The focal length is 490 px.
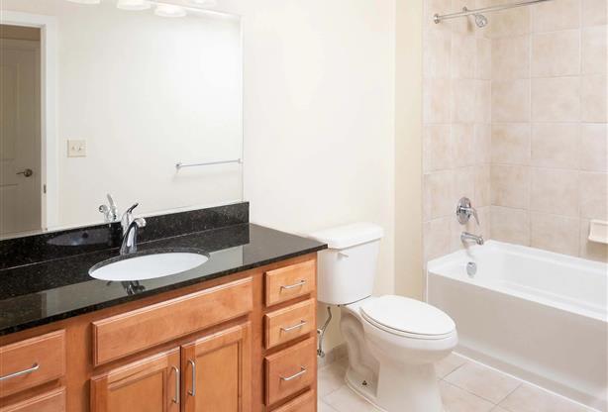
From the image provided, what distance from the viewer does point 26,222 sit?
1.67 metres

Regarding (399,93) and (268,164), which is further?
(399,93)

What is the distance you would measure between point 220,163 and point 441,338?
121 centimetres

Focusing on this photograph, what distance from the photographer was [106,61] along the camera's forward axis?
1.81m

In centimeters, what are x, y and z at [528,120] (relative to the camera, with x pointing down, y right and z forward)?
(-57, 148, 324)

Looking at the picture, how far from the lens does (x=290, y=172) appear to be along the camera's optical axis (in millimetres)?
2447

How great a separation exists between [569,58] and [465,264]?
1425 mm

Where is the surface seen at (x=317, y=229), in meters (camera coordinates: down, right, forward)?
(0.12, 0.07, 2.59)

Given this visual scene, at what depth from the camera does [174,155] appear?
6.67ft

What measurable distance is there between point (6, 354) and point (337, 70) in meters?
2.00

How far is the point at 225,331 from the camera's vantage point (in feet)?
5.23

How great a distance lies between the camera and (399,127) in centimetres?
296

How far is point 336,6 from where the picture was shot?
8.38 feet

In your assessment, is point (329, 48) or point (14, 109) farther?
point (329, 48)

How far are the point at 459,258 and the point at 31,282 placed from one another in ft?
8.35

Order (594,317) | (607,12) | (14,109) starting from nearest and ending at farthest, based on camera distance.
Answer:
(14,109) < (594,317) < (607,12)

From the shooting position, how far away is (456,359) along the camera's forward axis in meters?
2.83

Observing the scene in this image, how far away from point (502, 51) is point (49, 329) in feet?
10.5

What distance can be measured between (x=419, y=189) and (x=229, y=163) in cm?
125

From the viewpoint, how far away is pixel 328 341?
2.76 m

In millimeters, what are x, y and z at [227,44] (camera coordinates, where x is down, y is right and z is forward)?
(-703, -333, 2129)

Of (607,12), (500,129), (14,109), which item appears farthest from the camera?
(500,129)
